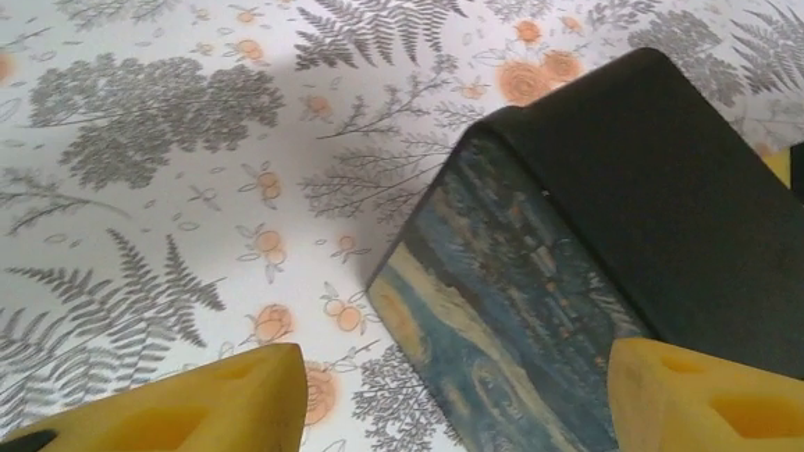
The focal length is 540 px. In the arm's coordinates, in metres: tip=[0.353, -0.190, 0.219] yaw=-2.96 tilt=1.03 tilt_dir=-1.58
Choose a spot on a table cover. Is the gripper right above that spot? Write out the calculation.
Table cover: pixel (252, 53)
Going straight down, the gripper lands at: (336, 448)
Offset right in the picture ≈ -0.076 m
Offset up in the picture ≈ 0.224 m
Picture right, in the arm's axes = (cos(yaw), sin(yaw)) = (cos(-2.96), sin(-2.96)) = (-0.984, -0.181)
Picture up, in the arm's axes = (-sin(yaw), cos(yaw)) = (0.181, -0.984)
Move = offset right × picture right + offset up × picture up = -0.076 × (-0.984, -0.181) + 0.224 × (0.181, -0.984) = (0.115, -0.207) m
New position = tip + move = (0.353, -0.190) + (0.115, -0.207) = (0.468, -0.397) m
Distance to move = √(0.115² + (-0.207)²) = 0.237 m
Lined up (within 0.02 m)? 0.237 ≥ 0.02, so no
